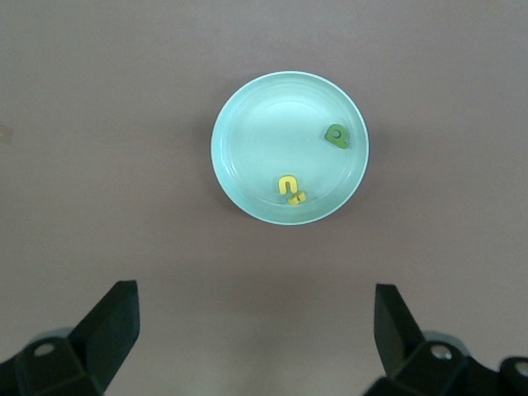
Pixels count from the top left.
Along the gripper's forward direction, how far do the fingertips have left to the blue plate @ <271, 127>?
roughly 14.4 inches
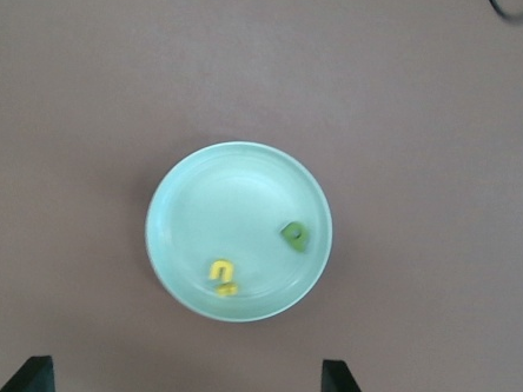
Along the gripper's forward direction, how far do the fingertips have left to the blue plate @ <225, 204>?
roughly 13.5 inches
